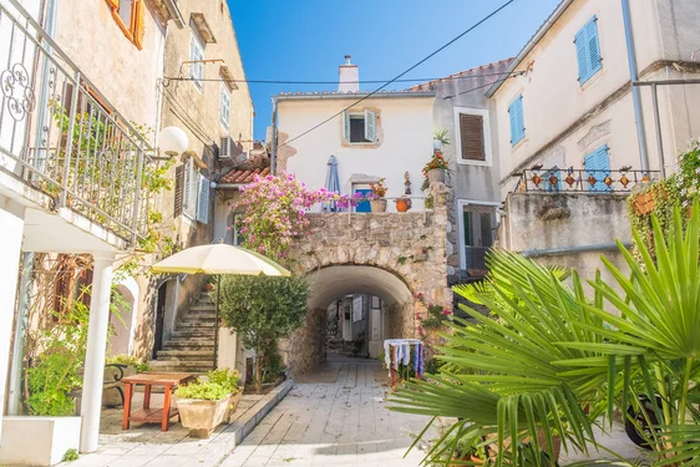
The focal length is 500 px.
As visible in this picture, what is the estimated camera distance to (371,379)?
12.6 m

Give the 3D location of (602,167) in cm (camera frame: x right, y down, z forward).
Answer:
(592, -155, 1182)

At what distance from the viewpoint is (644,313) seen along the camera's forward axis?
2.05 m

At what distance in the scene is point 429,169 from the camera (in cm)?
1289

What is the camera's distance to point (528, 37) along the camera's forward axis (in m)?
15.2

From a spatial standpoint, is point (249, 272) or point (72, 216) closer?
point (72, 216)

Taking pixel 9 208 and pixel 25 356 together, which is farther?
pixel 25 356

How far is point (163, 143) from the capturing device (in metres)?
8.73

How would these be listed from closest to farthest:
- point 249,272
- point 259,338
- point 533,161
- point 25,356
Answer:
point 25,356 < point 249,272 < point 259,338 < point 533,161

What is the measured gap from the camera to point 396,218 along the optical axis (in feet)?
38.9

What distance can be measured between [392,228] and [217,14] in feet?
29.2

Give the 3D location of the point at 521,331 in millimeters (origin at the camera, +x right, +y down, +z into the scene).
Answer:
(803, 462, 2359)

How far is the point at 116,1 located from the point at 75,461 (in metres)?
7.49

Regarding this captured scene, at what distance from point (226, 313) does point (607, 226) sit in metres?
7.75

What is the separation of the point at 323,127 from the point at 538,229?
23.9 feet

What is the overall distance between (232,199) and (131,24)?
663 centimetres

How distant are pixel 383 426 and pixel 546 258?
5.22 metres

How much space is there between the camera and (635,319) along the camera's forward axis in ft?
6.75

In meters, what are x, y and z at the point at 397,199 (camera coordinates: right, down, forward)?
(1.18, -0.83, 12.40)

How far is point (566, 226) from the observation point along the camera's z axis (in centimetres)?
1032

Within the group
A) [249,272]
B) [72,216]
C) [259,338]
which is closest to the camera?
[72,216]

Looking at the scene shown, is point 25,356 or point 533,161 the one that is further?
point 533,161

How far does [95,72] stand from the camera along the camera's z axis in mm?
8022
